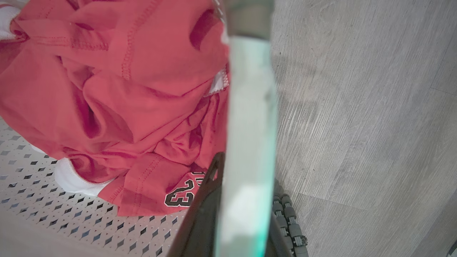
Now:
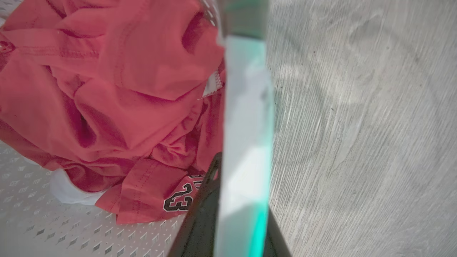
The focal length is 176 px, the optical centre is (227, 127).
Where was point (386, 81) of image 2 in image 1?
[338, 39]
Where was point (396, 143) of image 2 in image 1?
[344, 72]
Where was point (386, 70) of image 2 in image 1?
[339, 33]
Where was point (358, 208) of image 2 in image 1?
[325, 113]
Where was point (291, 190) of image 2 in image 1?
[288, 99]
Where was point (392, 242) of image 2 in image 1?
[345, 138]
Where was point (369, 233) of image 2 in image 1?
[332, 130]
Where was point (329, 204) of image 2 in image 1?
[309, 109]
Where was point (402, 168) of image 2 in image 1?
[348, 88]
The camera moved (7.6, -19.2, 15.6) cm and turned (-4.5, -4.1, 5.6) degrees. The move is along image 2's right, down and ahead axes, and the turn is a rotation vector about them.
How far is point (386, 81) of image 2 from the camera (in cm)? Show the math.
In image 1: (338, 39)
Lens distortion: too large to triangulate
Depth by eye: about 17.7 cm
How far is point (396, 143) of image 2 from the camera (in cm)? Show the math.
In image 1: (344, 72)
Lens distortion: too large to triangulate
Depth by eye: about 19.2 cm
